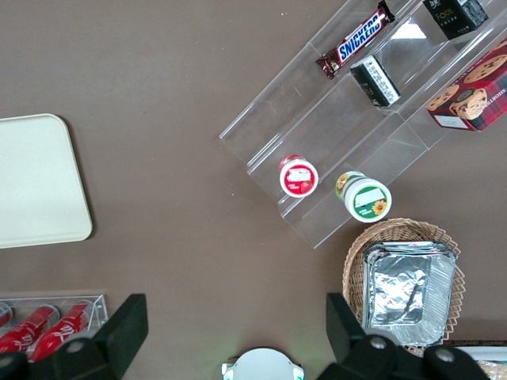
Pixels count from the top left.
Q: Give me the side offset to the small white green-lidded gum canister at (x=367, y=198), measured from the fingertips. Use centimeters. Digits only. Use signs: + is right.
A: +14.6
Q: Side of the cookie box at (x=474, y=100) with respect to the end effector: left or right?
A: right
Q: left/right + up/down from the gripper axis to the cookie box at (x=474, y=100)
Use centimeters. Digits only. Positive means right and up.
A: +26.1, +13.1
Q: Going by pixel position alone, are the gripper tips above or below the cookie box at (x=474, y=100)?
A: below
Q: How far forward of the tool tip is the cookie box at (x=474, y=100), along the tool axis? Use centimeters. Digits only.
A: 21.7
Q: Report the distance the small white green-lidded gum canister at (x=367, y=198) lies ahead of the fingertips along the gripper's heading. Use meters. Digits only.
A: 0.231
